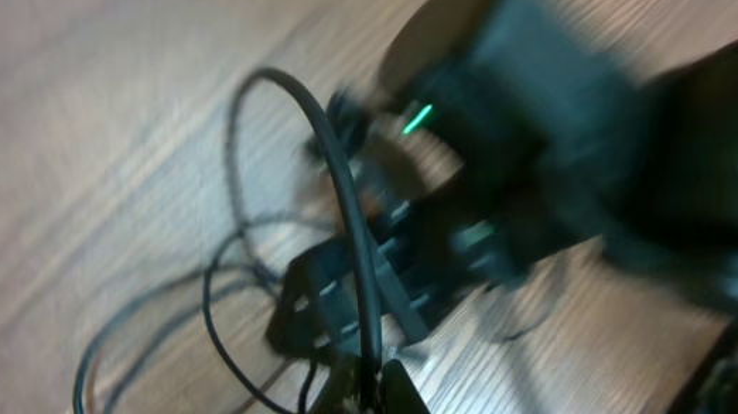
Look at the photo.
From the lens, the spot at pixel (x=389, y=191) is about 0.252 meters away.
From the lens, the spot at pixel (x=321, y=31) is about 0.385 meters away.
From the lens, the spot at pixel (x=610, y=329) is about 0.418 meters away.
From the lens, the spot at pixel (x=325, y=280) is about 0.221 meters away.
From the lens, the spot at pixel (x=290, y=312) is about 0.246 meters away.
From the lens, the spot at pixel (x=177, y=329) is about 0.327 meters away.
